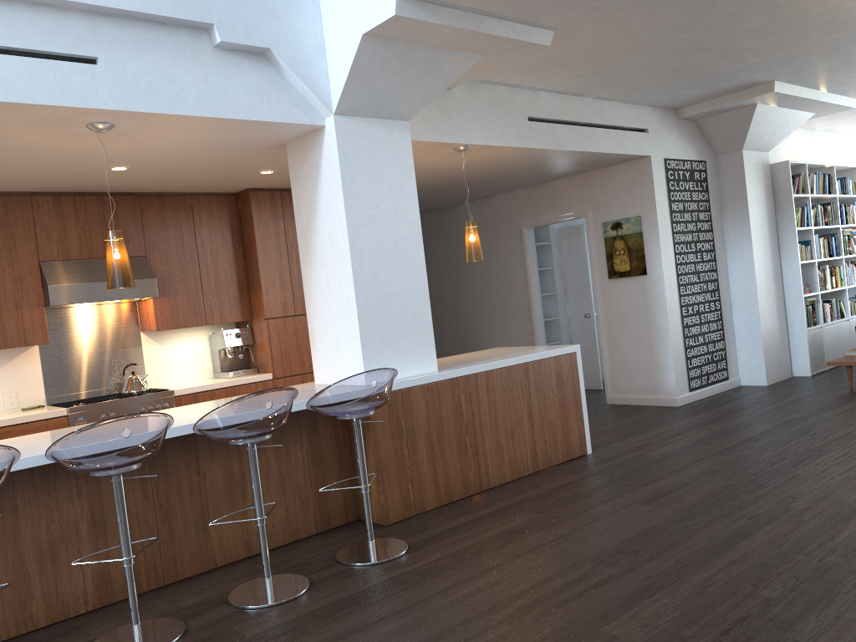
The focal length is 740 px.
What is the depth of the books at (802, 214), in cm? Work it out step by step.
Edge pixels: (807, 203), (807, 226)
True size ≈ 26.9 cm
Size in the image = 226 - 203 = 23 px
Distance = focal length · true size / size in the image = 740 · 26.9 / 23 = 865.5 cm
